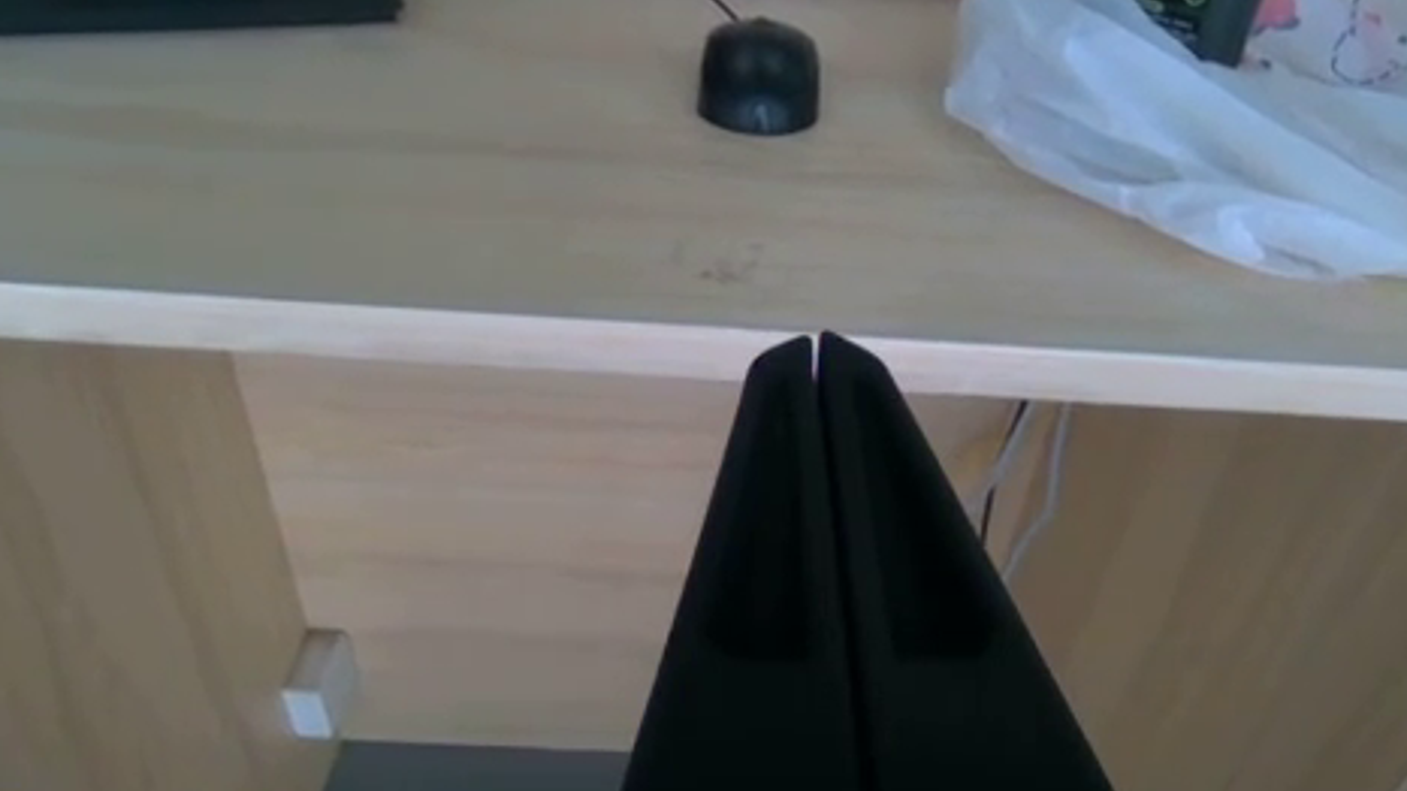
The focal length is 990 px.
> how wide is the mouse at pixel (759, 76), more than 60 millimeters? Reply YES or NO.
NO
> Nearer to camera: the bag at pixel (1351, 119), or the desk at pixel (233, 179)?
bag
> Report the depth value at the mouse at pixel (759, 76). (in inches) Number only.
15.9
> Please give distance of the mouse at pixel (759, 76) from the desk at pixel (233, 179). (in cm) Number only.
20.4
